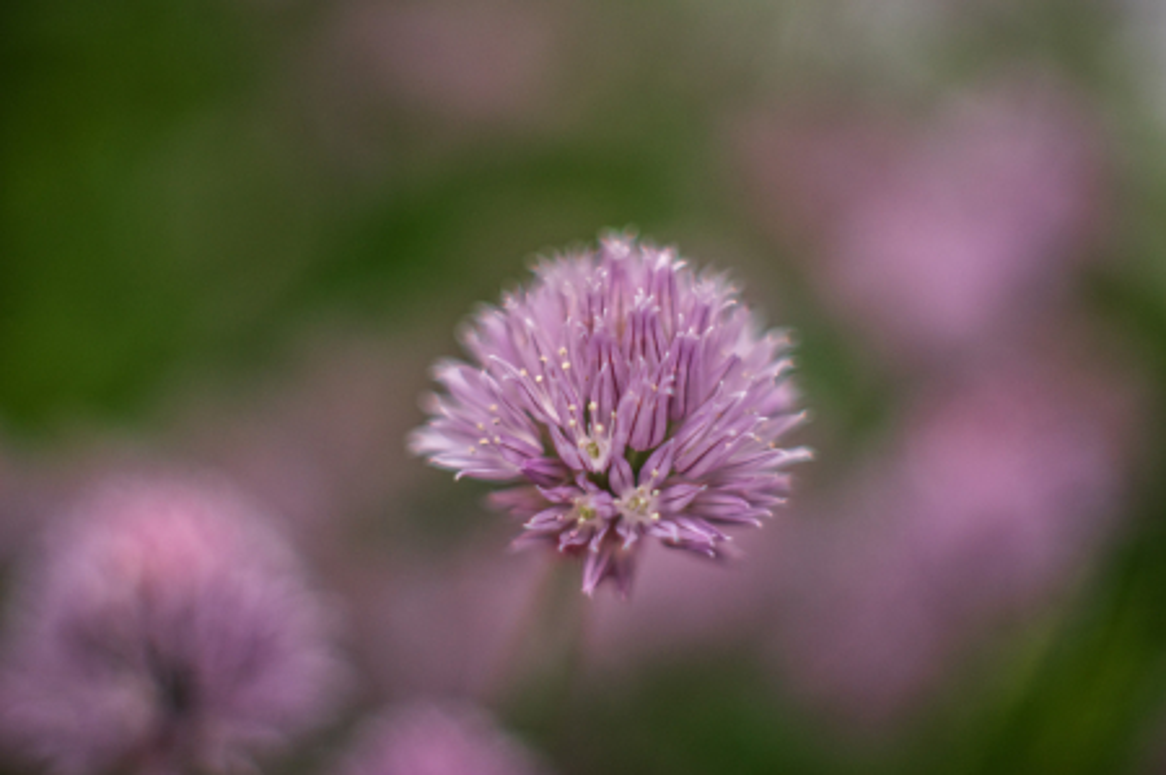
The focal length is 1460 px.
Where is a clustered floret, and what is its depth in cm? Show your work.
Pixel: (620, 410)
Edge pixels: (434, 395), (791, 426)
Span in the image = √((791 - 434)² + (426 - 395)²) = 358 px
Real span ≈ 2.8 cm
Distance from the camera = focal length × real span / span in the image = 1460 × 2.8 / 358 = 11.4 cm
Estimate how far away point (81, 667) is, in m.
0.136
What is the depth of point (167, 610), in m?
0.138
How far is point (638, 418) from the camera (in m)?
0.111
